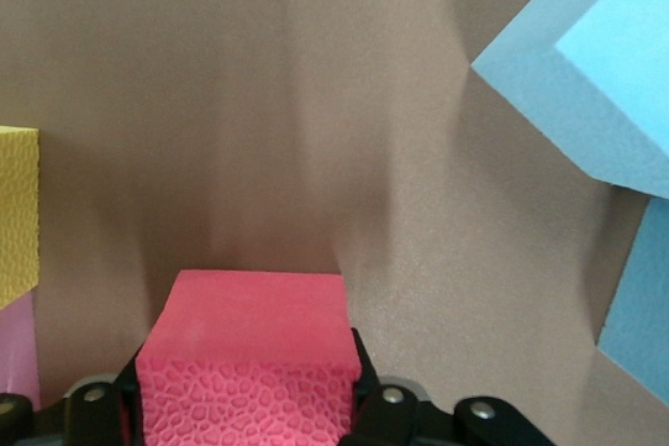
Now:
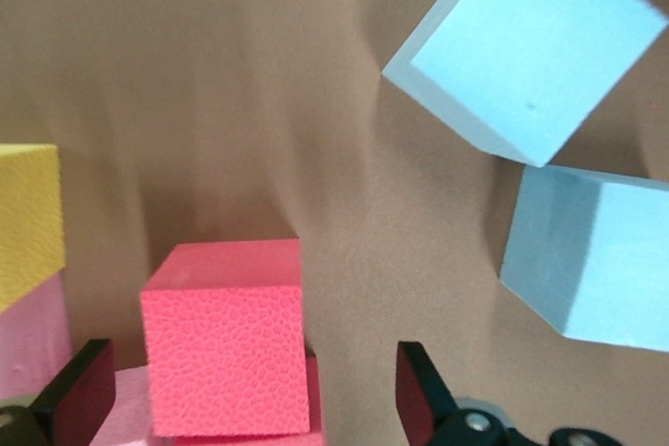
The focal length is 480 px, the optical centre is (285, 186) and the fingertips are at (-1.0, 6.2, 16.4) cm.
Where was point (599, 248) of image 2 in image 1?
out of view
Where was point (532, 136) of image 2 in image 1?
out of view
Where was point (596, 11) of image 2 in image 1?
out of view
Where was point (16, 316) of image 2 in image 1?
out of view
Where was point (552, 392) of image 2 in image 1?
out of view
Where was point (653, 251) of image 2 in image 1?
out of view
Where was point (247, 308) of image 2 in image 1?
[283, 391]
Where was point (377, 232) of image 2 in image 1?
[443, 273]
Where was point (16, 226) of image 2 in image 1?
out of view
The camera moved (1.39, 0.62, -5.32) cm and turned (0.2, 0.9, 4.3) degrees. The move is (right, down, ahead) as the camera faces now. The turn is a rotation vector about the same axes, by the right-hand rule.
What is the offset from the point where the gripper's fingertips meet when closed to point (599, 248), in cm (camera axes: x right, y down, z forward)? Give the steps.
Match in image 1: out of view, so can't triangulate
Estimated depth ≈ 16.9 cm
Right of the camera = (x - centre x) * depth / focal length = (599 - 285) * 16.9 / 480 = 11.1 cm
Down from the camera = (y - centre y) * depth / focal length = (248 - 186) * 16.9 / 480 = 2.2 cm
Offset = (right, down, depth) - fingertips = (11.1, 2.2, 16.9) - (-1.0, 6.2, 16.4) = (12.1, -4.0, 0.5) cm
If I closed now, would that point be between the fingertips? no
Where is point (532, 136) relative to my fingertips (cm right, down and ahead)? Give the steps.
Match in image 1: out of view, so can't triangulate
Estimated depth ≈ 16.3 cm
Right of the camera = (x - centre x) * depth / focal length = (532 - 285) * 16.3 / 480 = 8.4 cm
Down from the camera = (y - centre y) * depth / focal length = (136 - 186) * 16.3 / 480 = -1.7 cm
Offset = (right, down, depth) - fingertips = (8.4, -1.7, 16.3) - (-1.0, 6.2, 16.4) = (9.4, -7.9, -0.1) cm
If I closed now, would that point be between the fingertips? no
